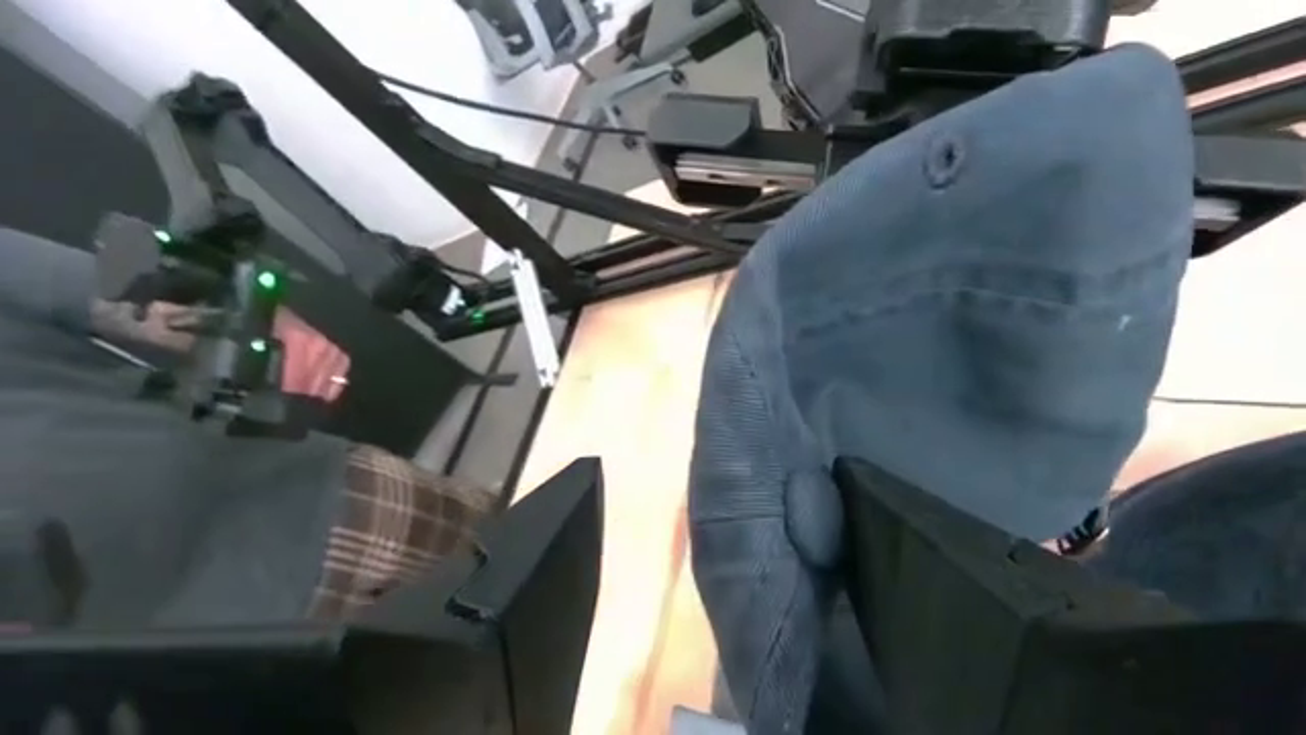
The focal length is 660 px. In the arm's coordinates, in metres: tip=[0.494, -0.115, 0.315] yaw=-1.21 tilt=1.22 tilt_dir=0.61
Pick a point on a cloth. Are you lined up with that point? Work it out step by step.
Cloth: at (941, 333)
Spot straight below the gripper: (729, 479)
Gap right in the image ≈ 0.038 m
Gap up in the image ≈ 0.024 m
Image right, in the arm's axes = (cos(yaw), sin(yaw)) = (cos(-1.21), sin(-1.21)) = (0.353, -0.936)
Image up, in the arm's axes = (-sin(yaw), cos(yaw)) = (0.936, 0.353)
Move = gap right × image right + gap up × image up = 0.038 × (0.353, -0.936) + 0.024 × (0.936, 0.353) = (0.036, -0.027) m
New position = tip + move = (0.494, -0.115) + (0.036, -0.027) = (0.530, -0.142) m
Length of the move = √(0.036² + (-0.027)²) = 0.045 m
Lined up (within 0.02 m)? 0.045 ≥ 0.02, so no
